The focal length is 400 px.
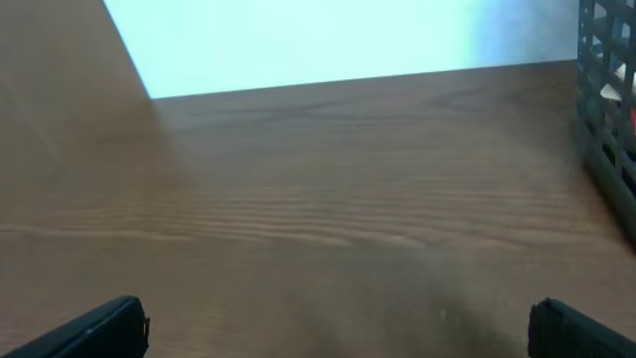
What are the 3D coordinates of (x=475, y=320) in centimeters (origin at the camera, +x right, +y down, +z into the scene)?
(10.6, 9.5, 26.1)

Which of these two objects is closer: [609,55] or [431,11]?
[609,55]

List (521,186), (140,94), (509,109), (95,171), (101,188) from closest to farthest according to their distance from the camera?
(521,186), (509,109), (101,188), (95,171), (140,94)

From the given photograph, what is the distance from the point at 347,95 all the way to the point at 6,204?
471mm

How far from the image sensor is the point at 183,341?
30.0 cm

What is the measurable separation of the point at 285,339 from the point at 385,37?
45.7 centimetres

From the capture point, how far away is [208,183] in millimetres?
472

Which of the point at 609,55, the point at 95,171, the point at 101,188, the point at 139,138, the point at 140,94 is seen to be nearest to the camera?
the point at 609,55

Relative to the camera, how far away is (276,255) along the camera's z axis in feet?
1.154

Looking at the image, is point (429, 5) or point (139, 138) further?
point (139, 138)

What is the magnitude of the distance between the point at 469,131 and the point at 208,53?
45.0 cm

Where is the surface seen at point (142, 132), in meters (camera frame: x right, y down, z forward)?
(-0.278, -0.074, 0.641)

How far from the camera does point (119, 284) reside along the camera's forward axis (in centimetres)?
36.7

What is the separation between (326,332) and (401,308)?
0.056m

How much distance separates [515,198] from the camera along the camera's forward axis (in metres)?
0.344

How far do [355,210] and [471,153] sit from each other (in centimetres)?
14.3

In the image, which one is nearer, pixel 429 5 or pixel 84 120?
pixel 429 5

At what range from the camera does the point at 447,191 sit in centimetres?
37.1

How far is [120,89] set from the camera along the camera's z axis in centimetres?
69.2

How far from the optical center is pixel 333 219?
1.226 ft

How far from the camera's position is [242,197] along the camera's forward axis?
17.19 inches

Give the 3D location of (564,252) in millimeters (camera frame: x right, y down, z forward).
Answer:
(185, 55, 287)

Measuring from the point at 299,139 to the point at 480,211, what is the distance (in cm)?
25.1
